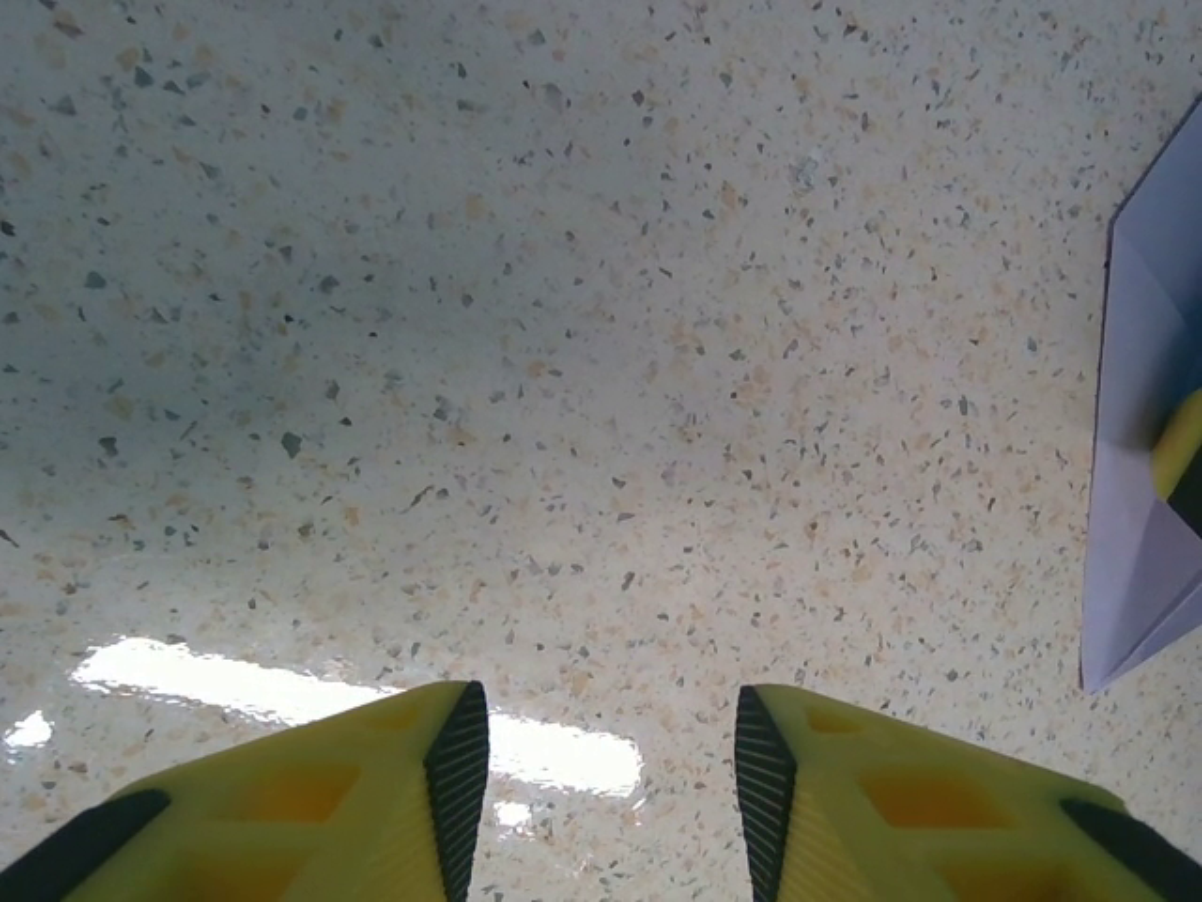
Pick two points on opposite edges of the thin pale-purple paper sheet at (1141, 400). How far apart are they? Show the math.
True size ~ 14.4 cm
Endpoints: (1141, 181), (1141, 660)
Apparent size = 660 - 181 = 479 px
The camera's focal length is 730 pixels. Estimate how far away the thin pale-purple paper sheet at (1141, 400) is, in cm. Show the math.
Distance = focal length * true size / apparent size = 730 * 14.4 / 479 = 21.9 cm
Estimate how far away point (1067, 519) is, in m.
0.204
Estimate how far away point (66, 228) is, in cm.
11.3
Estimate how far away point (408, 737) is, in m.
0.073
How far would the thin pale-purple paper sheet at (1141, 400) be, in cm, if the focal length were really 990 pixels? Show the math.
Distance = focal length * true size / apparent size = 990 * 14.4 / 479 = 29.8 cm
